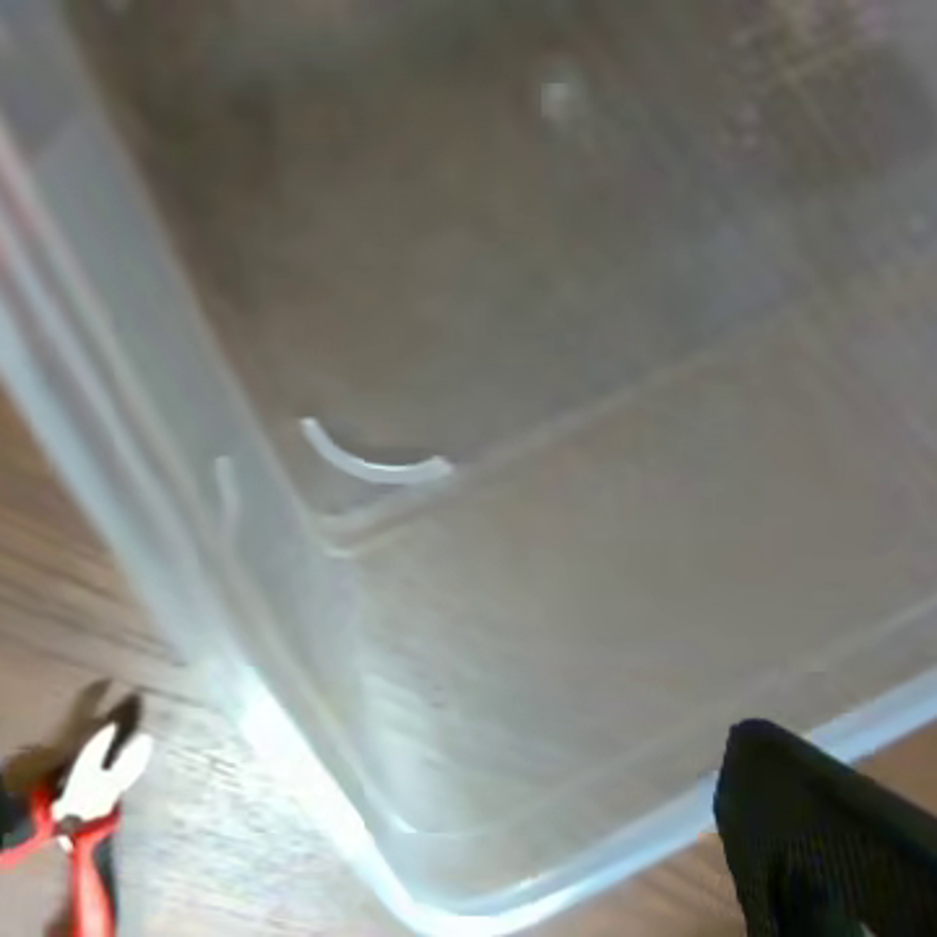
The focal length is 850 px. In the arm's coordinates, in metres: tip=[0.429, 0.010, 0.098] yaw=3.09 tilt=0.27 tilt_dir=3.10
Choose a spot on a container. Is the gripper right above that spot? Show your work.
Container: pixel (586, 339)
Where the gripper would land: (231, 413)
Gap right in the image ≈ 0.088 m
Gap up in the image ≈ 0.011 m
Image right, in the arm's axes = (cos(yaw), sin(yaw)) = (cos(3.09), sin(3.09)) = (-0.999, 0.052)
Image up, in the arm's axes = (-sin(yaw), cos(yaw)) = (-0.052, -0.999)
Move = gap right × image right + gap up × image up = 0.088 × (-0.999, 0.052) + 0.011 × (-0.052, -0.999) = (-0.088, -0.006) m
New position = tip + move = (0.429, 0.010) + (-0.088, -0.006) = (0.341, 0.004) m
Distance to move = √((-0.088)² + (-0.006)²) = 0.088 m
Lined up (within 0.02 m)? 0.088 ≥ 0.02, so no
